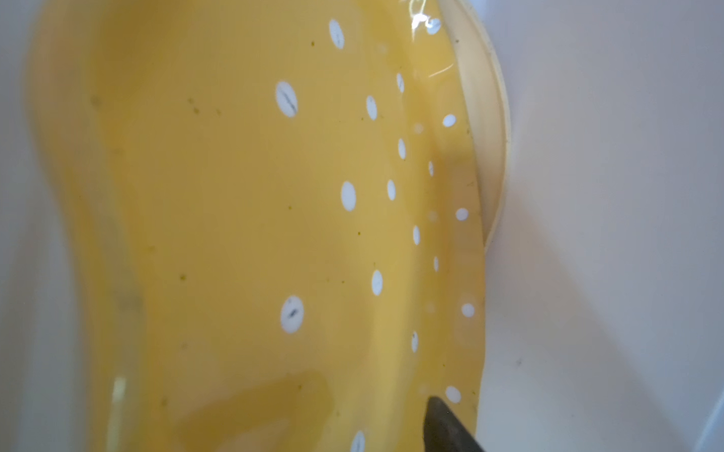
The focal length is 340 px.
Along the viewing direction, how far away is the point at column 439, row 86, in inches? The point at column 439, row 86 sits about 6.7 in away.
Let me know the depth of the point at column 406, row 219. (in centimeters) About 17.7 cm.
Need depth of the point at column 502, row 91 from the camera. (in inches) About 6.4 in.
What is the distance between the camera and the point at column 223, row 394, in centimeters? That's 10.5 cm.
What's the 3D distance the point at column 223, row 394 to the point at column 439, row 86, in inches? They're about 6.0 in apart.
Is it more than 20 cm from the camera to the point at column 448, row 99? No
